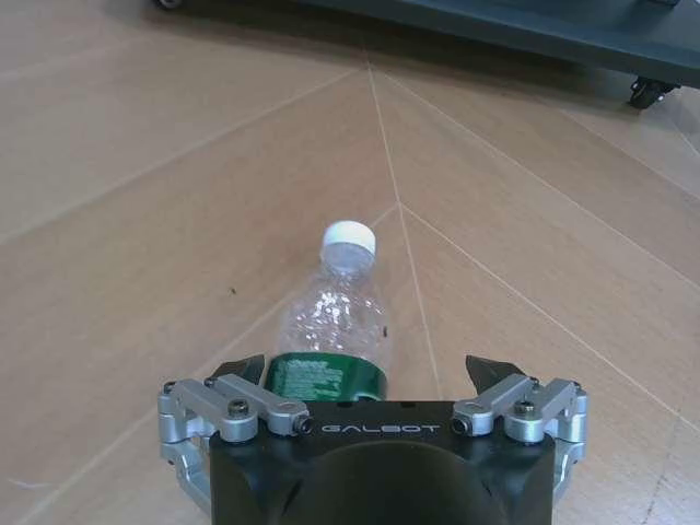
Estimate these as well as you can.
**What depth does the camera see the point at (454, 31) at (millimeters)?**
409

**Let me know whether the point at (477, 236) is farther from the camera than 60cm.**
Nope.

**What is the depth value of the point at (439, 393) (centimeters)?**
26.3

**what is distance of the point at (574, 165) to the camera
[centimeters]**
44.9

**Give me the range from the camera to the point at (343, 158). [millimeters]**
374

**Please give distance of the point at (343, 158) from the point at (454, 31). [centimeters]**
17.4

